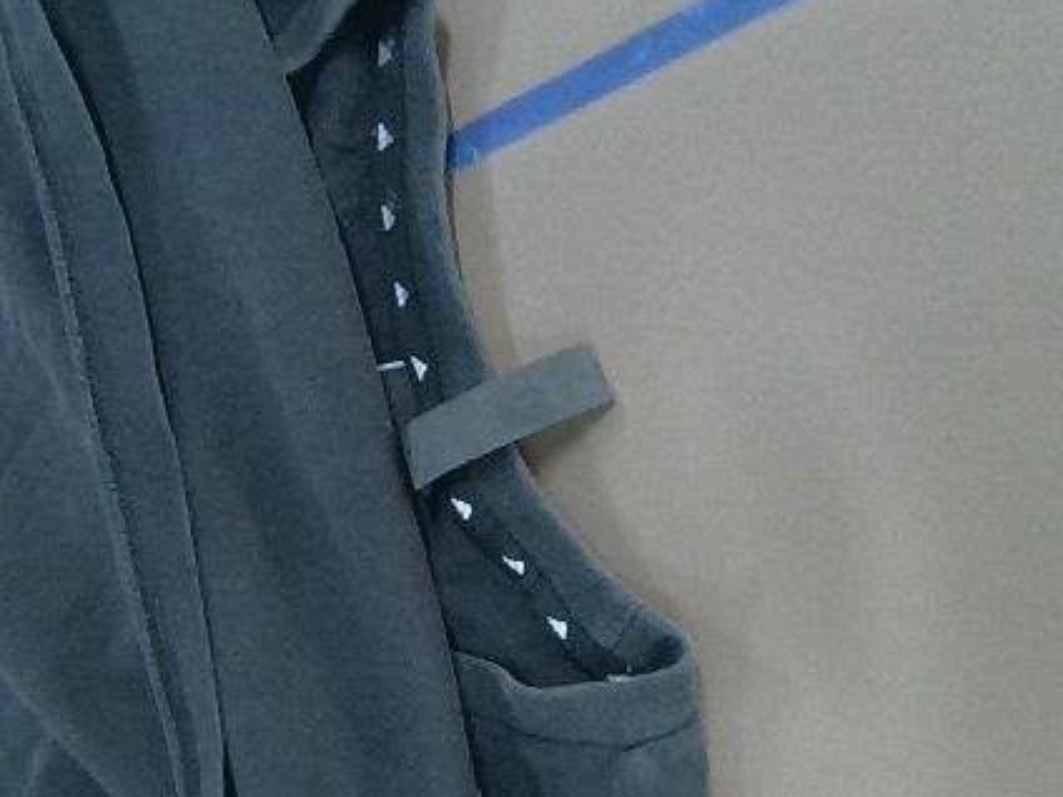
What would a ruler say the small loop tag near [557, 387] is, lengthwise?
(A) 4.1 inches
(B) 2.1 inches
B
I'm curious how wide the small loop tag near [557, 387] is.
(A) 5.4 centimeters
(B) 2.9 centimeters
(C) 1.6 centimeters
C
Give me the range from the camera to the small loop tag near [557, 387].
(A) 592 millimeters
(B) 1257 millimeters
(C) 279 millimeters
C
